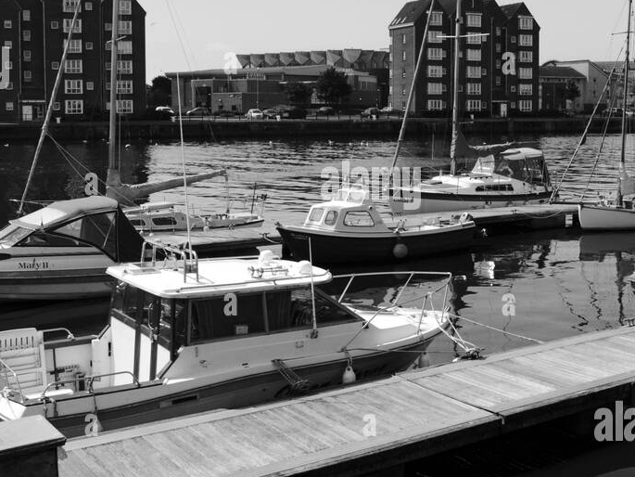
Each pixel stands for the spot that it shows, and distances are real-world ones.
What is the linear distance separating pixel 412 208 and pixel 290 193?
16958 mm

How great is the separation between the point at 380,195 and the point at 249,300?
31.3 meters

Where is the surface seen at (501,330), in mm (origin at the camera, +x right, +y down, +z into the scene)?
(4461, 2231, 23566)

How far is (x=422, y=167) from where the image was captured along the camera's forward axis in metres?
78.0

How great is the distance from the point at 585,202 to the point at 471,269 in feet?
43.9

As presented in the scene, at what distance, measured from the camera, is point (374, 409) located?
1415 centimetres

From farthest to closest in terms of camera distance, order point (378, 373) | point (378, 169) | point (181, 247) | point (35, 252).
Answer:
point (378, 169) > point (181, 247) > point (35, 252) > point (378, 373)

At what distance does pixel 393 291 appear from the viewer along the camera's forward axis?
2984cm

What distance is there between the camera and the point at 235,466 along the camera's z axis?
12023 millimetres

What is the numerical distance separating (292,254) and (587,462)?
19.9 meters

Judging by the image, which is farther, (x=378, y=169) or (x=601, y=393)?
(x=378, y=169)

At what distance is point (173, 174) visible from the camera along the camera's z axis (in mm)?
73769

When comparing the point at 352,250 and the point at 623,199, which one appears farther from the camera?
the point at 623,199

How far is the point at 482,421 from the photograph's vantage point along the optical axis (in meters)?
13.5

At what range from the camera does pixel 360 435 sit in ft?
43.0

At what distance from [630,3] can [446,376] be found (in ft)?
125

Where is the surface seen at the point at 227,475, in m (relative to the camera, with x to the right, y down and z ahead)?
(-1.05, 2.79, 11.68)

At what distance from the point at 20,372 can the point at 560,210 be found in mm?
31604

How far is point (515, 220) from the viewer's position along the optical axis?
41687 mm

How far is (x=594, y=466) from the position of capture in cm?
1440

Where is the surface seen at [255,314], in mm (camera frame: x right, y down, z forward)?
(-984, 1204, 15747)

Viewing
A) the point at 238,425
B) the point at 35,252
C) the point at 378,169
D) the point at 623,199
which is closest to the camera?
the point at 238,425
